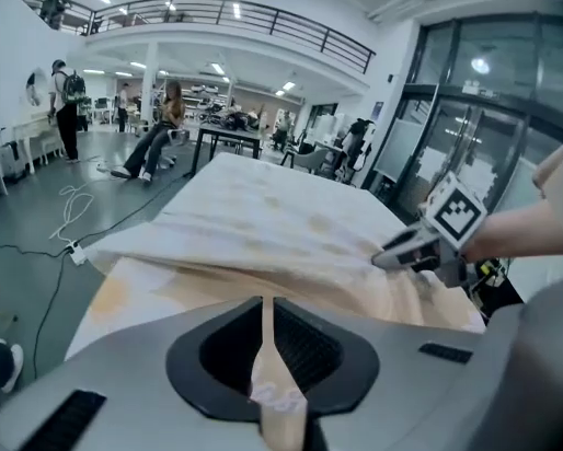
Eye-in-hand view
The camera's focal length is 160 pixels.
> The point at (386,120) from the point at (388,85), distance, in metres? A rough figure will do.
0.8 m
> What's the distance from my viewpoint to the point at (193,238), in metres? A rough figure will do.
0.2 m
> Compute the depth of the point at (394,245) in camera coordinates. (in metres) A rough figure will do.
0.3 m
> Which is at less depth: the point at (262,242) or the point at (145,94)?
The point at (262,242)
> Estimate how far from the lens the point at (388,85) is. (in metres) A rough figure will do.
2.6 m
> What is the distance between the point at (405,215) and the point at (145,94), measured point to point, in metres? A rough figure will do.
6.1 m
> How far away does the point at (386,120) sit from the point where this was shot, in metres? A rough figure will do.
2.9 m
